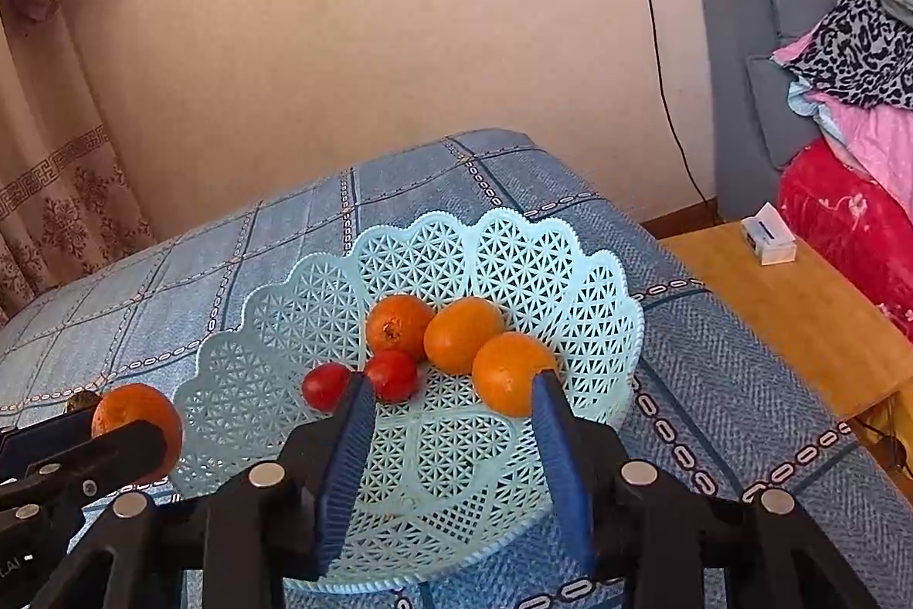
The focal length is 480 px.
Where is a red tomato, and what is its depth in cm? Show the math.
Pixel: (390, 371)
Opposite edges: (381, 352), (407, 399)
Apparent span = √((407 − 381)² + (399 − 352)²) = 54 px
True span ≈ 2.7 cm
Distance from the camera = focal length × true span ÷ apparent span = 480 × 2.7 ÷ 54 = 24.0 cm
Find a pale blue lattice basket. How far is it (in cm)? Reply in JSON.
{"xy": [455, 482], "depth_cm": 18.7}
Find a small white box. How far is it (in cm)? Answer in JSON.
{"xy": [768, 235], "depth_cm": 86.2}
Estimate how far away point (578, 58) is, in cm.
116.7
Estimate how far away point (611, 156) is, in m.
1.326
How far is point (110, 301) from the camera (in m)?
0.436
